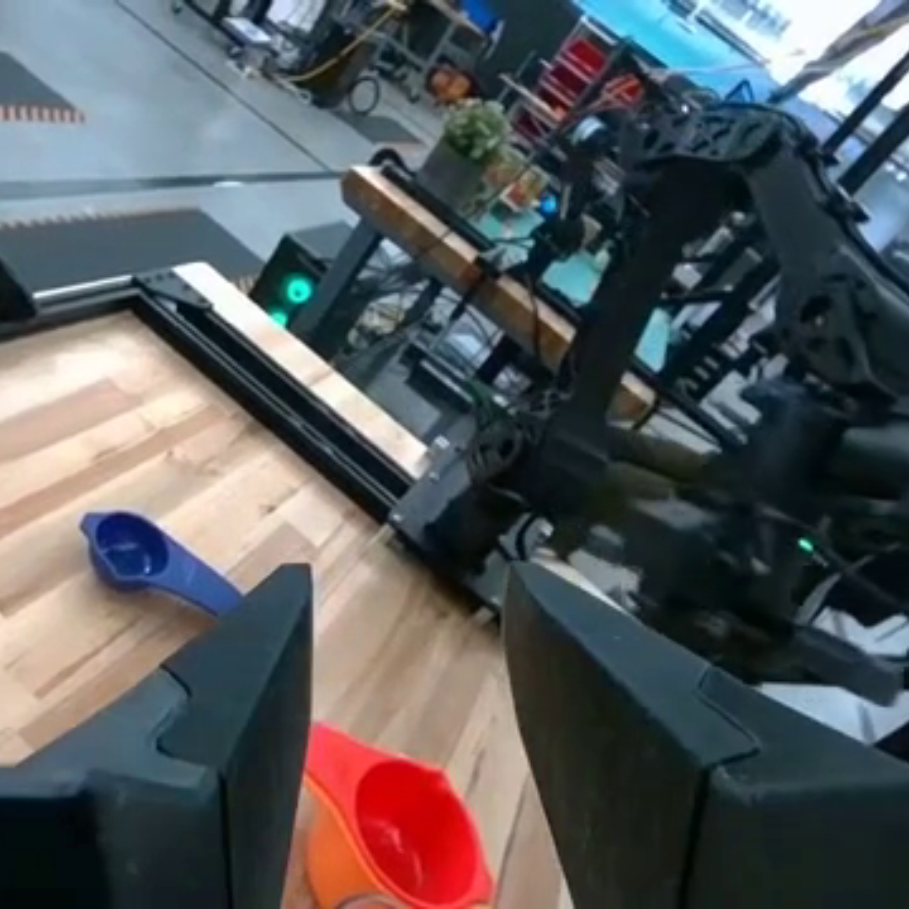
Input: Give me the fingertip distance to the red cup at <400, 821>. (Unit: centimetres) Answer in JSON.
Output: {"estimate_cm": 38}
